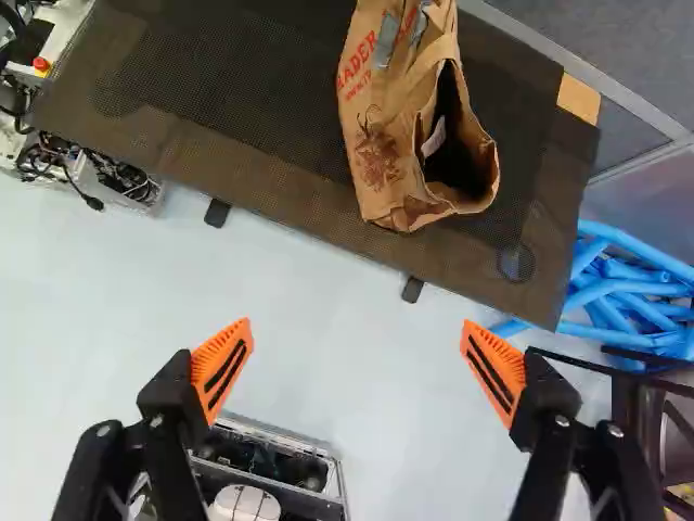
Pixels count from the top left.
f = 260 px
1. what depth is pixel (521,87) at
About 590 millimetres
2. What's the z-distance of pixel (411,434) from the camera?
About 1160 millimetres
3. the depth at pixel (306,355)?
About 1107 millimetres
4. How far from the camera would you say pixel (524,379) is?
About 121 millimetres
5. Tell me the distance between the camera and pixel (348,491).
About 1080 millimetres
6. i need the depth for pixel (613,87)
About 631 millimetres
7. the depth at pixel (91,410)?
About 938 millimetres
